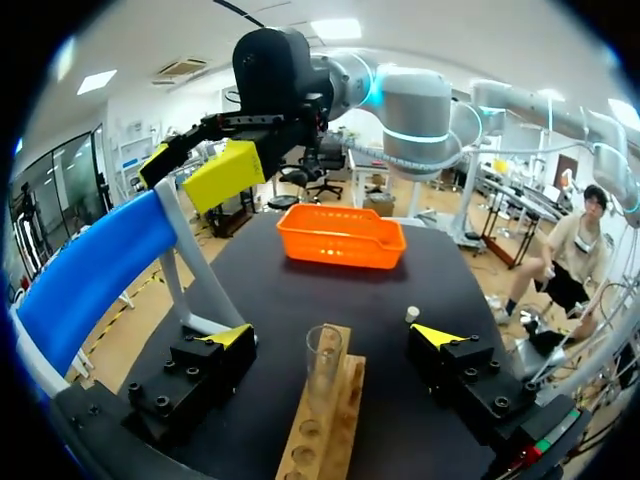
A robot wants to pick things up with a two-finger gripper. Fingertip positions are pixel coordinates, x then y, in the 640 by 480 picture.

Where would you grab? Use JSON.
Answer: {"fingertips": [[400, 313], [420, 321]]}

